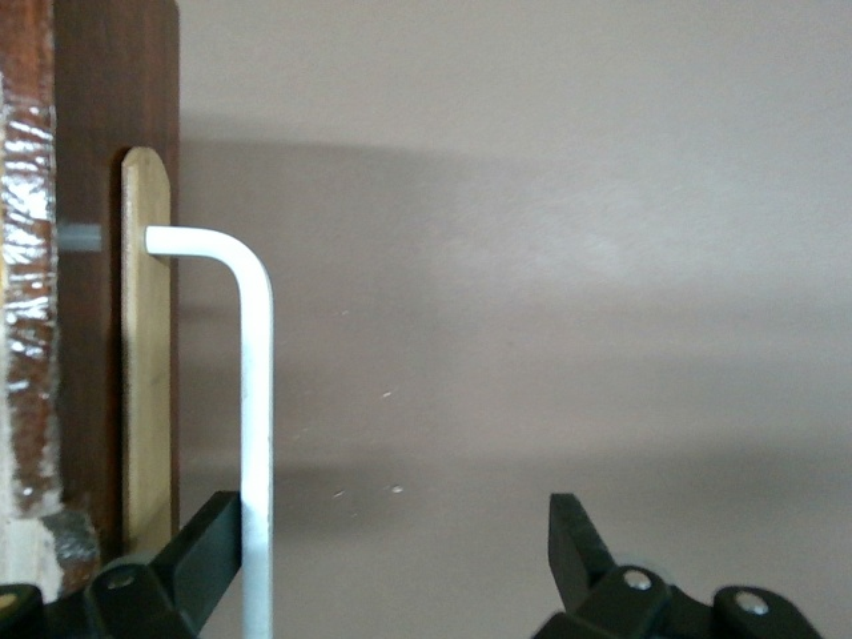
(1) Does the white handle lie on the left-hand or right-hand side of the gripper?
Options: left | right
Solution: left
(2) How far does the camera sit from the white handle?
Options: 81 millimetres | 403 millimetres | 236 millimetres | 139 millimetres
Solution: 139 millimetres
